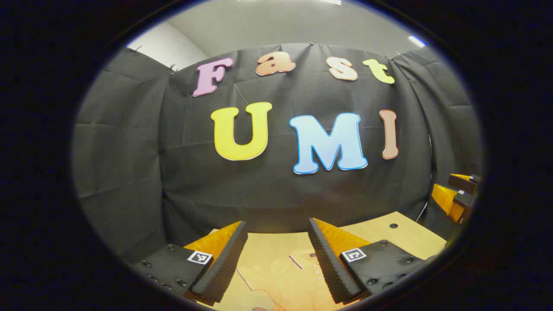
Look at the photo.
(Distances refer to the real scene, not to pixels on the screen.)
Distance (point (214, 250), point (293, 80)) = 964 mm.
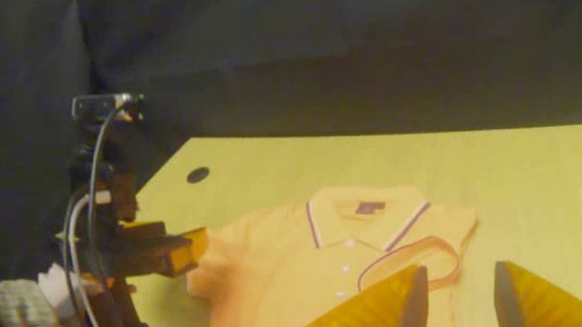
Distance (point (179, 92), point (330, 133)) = 411 mm.
